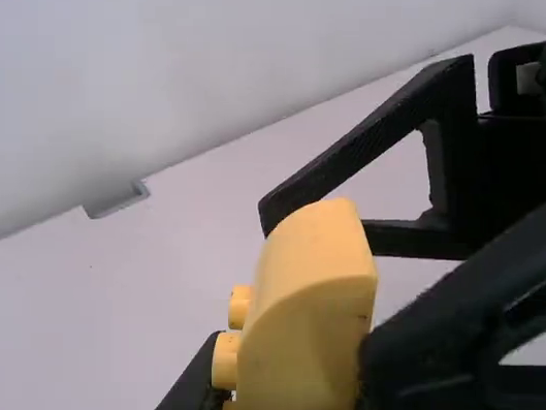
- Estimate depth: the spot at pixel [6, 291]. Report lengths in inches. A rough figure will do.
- Maybe 14in.
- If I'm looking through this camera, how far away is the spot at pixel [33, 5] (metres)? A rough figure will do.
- I'd estimate 0.33m.
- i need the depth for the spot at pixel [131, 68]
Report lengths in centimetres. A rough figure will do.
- Looks like 40cm.
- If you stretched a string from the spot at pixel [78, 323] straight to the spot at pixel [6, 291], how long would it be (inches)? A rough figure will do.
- Straight line: 3in.
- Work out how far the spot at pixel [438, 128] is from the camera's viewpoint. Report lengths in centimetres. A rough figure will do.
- It's about 12cm away.
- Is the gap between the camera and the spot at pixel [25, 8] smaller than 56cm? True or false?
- true
